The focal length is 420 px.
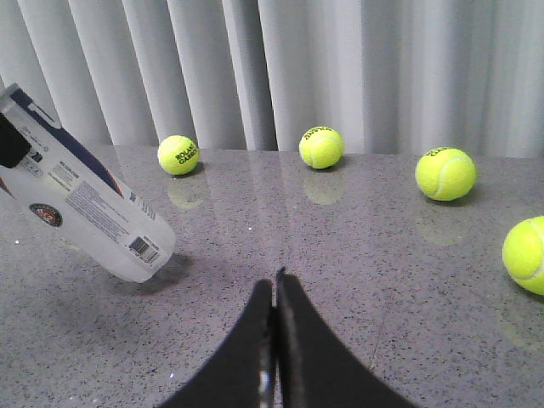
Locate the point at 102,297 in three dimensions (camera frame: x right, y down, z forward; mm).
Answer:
(-176, 110, 446)

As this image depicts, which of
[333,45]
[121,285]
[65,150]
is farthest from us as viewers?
[333,45]

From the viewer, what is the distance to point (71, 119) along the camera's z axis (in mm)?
993

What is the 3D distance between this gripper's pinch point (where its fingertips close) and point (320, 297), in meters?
0.295

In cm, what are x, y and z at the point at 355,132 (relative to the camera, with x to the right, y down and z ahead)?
(14.7, -10.5, 71.2)

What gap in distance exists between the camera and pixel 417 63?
64.3 cm

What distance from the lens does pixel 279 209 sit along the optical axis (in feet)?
1.863

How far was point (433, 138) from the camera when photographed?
2.206 ft

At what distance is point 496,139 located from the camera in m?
0.646

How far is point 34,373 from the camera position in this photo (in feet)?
1.195

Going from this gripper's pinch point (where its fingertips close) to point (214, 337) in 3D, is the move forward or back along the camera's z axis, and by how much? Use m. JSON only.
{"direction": "forward", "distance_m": 0.257}

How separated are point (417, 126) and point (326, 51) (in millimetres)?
192

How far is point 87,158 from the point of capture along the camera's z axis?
38.0 centimetres

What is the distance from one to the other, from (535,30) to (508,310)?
39.8cm

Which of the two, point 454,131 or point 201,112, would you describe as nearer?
point 454,131

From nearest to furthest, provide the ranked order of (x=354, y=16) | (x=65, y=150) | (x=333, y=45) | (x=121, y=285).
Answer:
(x=65, y=150) < (x=121, y=285) < (x=354, y=16) < (x=333, y=45)

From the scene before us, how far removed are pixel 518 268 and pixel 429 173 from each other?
0.171 meters

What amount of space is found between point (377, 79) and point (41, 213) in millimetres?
518

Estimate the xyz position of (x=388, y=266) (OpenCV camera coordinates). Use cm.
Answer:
(12.1, 7.3, 42.7)

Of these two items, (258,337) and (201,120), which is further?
(201,120)

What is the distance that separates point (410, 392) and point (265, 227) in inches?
10.68

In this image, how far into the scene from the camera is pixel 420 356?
325mm

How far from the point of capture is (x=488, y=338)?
0.331m

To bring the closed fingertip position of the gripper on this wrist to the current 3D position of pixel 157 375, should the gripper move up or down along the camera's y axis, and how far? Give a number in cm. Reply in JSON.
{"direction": "down", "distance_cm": 11.6}

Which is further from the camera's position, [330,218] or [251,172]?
[251,172]

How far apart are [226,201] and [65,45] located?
58.1 centimetres

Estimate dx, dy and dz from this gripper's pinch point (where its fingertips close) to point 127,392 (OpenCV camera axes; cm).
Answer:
(-11.5, 12.4, 21.7)
